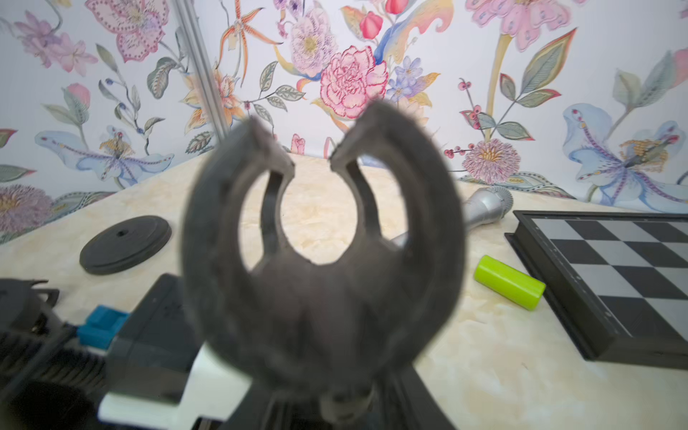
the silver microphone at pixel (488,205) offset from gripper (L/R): 8 inches to the right
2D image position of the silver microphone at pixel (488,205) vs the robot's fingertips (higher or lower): higher
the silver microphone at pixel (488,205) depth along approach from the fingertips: 9 inches
